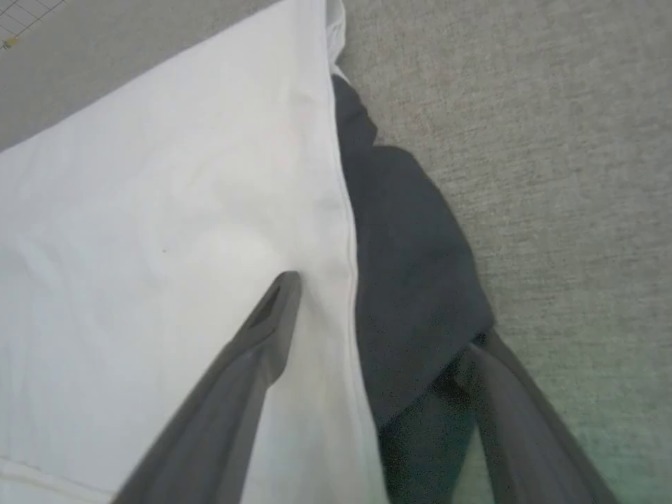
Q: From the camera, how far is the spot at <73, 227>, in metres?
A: 0.167 metres
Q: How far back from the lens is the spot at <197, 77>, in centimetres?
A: 14.9 centimetres
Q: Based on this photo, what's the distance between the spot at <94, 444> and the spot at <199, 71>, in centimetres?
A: 16.2 centimetres
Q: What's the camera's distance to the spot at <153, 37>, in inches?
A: 6.8 inches
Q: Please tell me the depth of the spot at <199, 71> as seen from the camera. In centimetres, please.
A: 15.0 centimetres
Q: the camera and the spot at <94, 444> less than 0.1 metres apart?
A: no
